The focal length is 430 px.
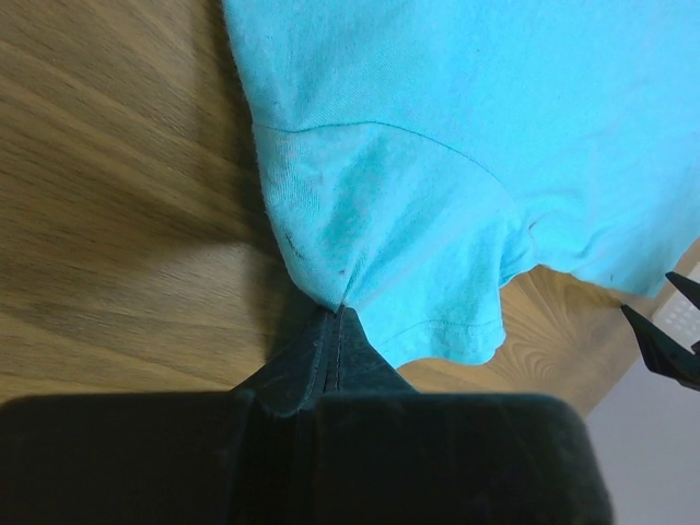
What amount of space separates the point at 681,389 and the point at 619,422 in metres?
0.12

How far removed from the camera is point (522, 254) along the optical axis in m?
0.26

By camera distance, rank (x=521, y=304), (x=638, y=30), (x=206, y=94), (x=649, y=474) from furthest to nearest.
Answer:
(x=649, y=474)
(x=521, y=304)
(x=638, y=30)
(x=206, y=94)

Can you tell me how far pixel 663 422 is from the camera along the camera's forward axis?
0.73m

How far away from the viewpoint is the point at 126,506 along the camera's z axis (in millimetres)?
29

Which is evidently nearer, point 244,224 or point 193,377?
point 244,224

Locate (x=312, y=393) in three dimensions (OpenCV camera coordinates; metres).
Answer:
(-0.007, 0.022, 0.076)

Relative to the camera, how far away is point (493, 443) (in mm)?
31

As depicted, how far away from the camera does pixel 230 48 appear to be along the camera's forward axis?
0.12 m

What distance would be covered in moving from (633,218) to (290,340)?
1.044 ft

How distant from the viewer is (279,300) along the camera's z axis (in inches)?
6.94

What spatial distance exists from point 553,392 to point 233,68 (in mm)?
528

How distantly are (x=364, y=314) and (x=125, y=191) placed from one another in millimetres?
119

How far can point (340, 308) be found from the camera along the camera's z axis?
0.14 meters

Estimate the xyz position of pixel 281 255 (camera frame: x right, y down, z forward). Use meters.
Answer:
(-0.025, -0.005, 0.153)

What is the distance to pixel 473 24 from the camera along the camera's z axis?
6.10 inches

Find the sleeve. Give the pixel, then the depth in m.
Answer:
(383, 263), 0.186 m

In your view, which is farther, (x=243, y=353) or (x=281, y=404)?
(x=243, y=353)
